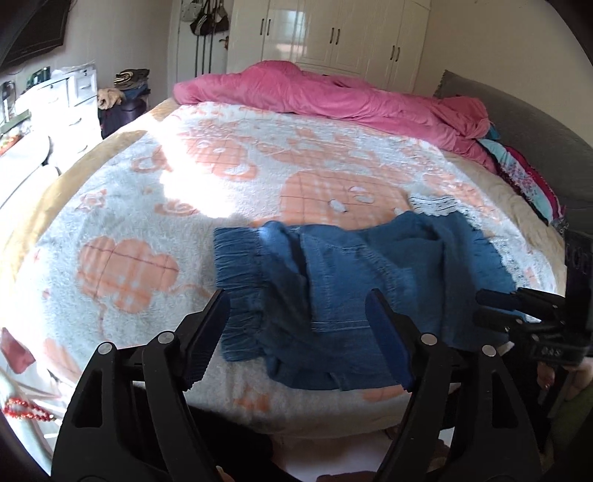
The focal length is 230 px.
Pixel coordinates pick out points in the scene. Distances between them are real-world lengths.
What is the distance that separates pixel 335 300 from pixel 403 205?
0.894 feet

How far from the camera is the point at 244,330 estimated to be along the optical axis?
166 millimetres

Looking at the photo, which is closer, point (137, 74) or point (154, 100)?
point (137, 74)

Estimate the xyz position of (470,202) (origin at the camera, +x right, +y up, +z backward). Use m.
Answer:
(0.447, 0.087, -0.455)

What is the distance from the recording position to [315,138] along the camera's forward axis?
567 millimetres

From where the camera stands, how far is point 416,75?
2148mm

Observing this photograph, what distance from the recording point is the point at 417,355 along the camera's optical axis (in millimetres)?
64

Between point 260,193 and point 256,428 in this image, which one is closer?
point 256,428

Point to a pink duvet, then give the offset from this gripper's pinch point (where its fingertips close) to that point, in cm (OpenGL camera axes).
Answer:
[334,96], offset (15.0, 58.6, -64.5)

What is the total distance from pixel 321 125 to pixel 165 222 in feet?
1.96

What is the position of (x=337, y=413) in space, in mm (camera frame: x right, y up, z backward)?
(37, -159, -158)

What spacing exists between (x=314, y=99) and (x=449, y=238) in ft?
2.39

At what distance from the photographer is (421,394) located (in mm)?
45

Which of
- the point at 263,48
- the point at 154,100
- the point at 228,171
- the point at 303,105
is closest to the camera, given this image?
the point at 228,171

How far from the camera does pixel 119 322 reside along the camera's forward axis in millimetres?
156

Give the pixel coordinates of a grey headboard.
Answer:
[537,122]

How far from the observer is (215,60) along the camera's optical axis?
2306 millimetres

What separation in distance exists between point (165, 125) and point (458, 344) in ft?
2.62

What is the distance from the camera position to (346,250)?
0.24 meters
